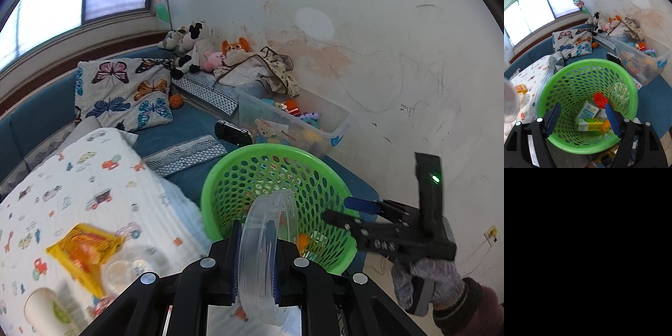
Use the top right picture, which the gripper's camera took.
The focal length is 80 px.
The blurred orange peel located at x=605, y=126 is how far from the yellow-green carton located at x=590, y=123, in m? 0.060 meters or so.
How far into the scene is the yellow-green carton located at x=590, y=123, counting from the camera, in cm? Roughly 27.8 centimeters.
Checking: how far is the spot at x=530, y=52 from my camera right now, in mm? Roughly 981 millimeters.
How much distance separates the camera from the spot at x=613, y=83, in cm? That's 26.2 centimeters.
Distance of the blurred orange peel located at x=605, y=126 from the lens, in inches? That's 10.5 inches.
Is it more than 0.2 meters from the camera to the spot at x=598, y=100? yes
